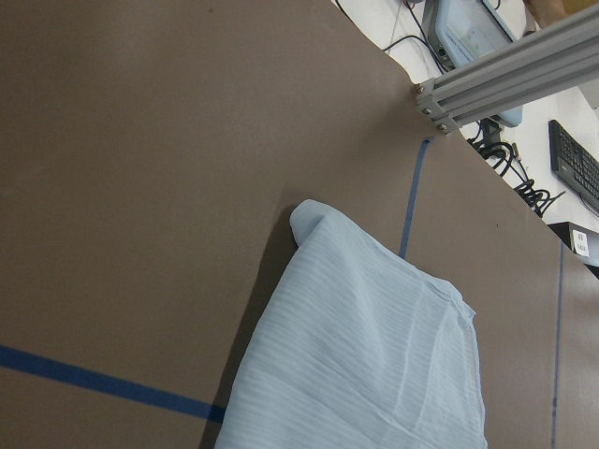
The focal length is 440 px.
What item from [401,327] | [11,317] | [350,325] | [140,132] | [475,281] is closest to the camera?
[11,317]

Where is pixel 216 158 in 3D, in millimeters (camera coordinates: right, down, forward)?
(-63, -52, 330)

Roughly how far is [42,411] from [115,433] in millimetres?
43

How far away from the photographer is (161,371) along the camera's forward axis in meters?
0.279

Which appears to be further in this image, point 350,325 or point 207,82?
point 350,325

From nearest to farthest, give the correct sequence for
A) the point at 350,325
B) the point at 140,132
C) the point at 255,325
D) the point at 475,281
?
the point at 140,132, the point at 255,325, the point at 350,325, the point at 475,281

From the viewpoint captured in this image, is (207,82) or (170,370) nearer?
(170,370)

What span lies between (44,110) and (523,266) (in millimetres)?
630

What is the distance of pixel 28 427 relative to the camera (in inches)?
9.02

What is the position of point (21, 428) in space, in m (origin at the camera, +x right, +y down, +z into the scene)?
(-0.147, 0.106, 0.227)

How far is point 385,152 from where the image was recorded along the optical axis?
1.529ft

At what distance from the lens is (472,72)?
1.524 feet

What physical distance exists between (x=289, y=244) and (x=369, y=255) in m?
0.095

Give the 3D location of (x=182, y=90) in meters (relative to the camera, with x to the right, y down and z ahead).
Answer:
(-0.087, -0.101, 0.320)

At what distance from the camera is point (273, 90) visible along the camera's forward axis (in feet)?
1.238

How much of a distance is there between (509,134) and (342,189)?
67.6cm

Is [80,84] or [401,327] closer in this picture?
[80,84]

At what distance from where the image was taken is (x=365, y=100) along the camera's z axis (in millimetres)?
456

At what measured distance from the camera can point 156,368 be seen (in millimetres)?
277

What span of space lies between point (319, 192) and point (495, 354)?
1.117ft

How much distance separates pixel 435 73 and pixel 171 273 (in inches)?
25.54

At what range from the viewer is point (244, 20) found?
14.50 inches

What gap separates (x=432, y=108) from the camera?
504 millimetres
